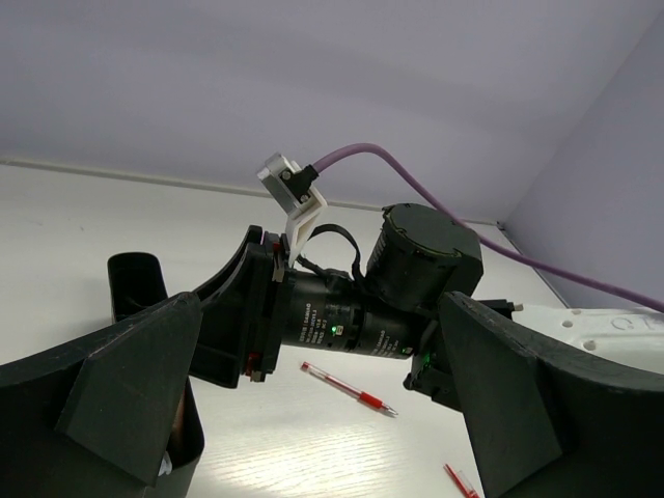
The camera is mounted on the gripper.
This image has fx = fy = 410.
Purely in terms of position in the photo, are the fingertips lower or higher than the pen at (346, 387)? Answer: The fingertips are higher in the photo.
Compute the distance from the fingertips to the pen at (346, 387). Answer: 40.3 cm away.
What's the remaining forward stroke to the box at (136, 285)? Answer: Close to 17.1 cm.
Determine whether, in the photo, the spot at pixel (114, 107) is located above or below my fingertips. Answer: In the photo, the spot at pixel (114, 107) is above the fingertips.
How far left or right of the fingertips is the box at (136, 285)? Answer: It's 21.1 cm to the left.
